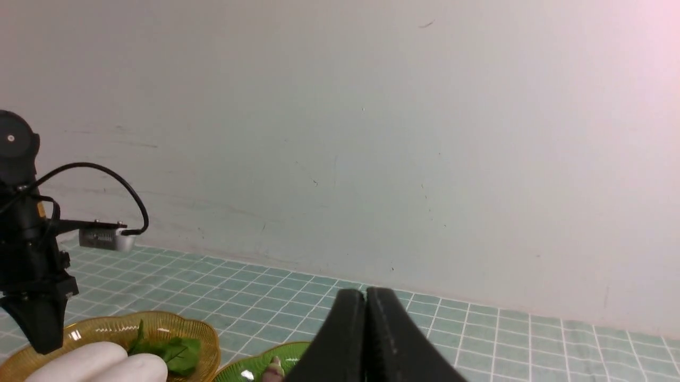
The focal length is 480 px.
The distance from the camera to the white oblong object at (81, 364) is 0.556 metres.
